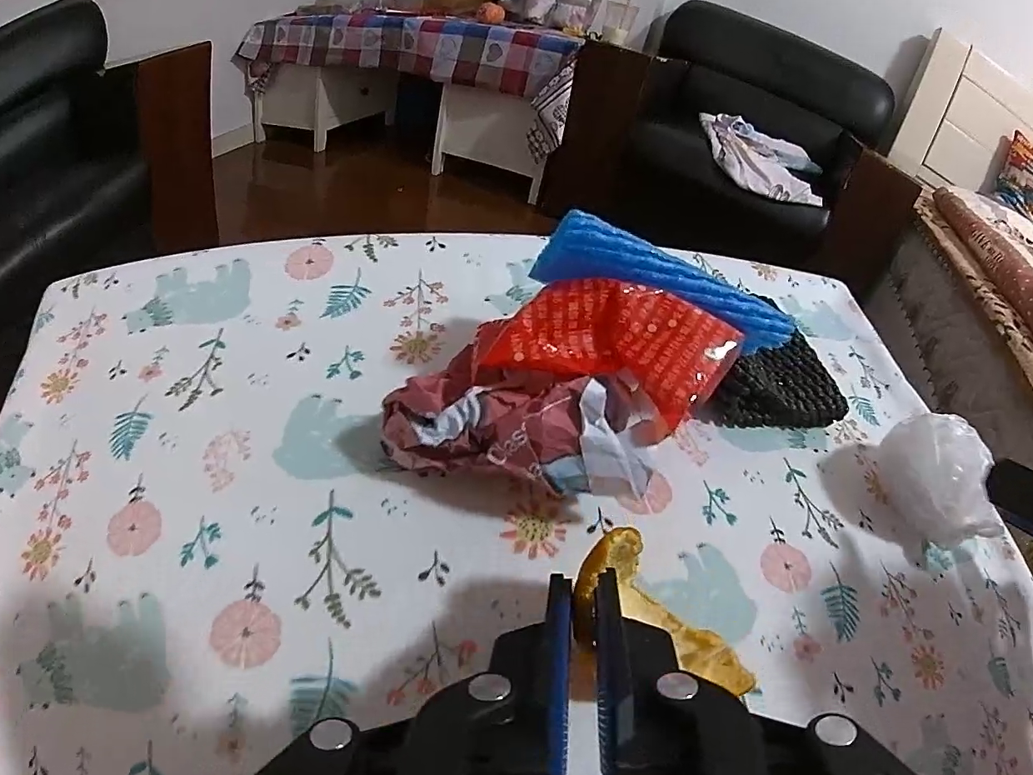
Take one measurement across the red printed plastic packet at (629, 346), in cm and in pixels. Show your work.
True span ≈ 6.2 cm
Edges: (520, 310), (721, 377)
Apparent span = √((721 − 520)² + (377 − 310)²) = 212 px
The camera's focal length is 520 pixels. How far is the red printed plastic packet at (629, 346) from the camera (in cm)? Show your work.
Distance from the camera = focal length × true span ÷ apparent span = 520 × 6.2 ÷ 212 = 15.2 cm
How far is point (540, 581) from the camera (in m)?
0.152
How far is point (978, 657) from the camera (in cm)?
16.7
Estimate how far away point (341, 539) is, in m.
0.142
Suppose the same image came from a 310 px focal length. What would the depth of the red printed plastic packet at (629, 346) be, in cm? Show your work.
Distance from the camera = focal length × true span ÷ apparent span = 310 × 6.2 ÷ 212 = 9.1 cm
